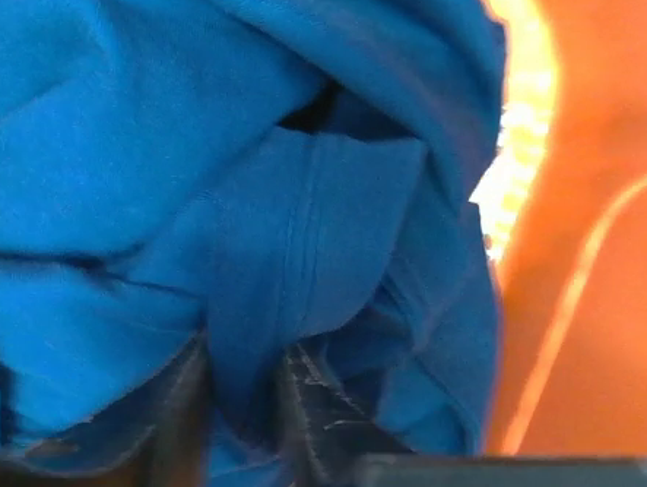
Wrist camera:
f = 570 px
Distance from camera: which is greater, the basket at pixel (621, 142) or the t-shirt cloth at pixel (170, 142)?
The basket
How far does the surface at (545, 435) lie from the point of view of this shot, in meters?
0.179 m
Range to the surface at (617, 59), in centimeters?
18.5 cm
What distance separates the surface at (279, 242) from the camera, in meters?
0.122 m
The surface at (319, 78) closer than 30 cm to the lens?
Yes
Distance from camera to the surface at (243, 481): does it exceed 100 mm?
Yes
